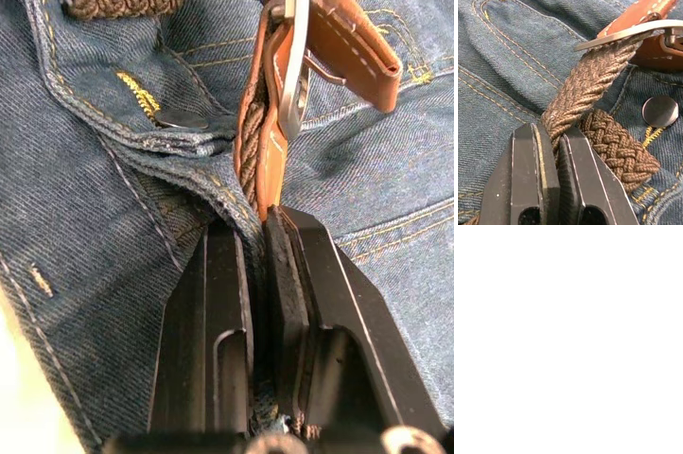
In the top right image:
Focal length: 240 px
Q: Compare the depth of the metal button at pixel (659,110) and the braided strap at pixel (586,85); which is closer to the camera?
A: the braided strap
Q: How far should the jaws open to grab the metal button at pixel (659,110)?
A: approx. 16 millimetres
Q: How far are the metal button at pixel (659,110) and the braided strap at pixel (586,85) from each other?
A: approx. 47 millimetres
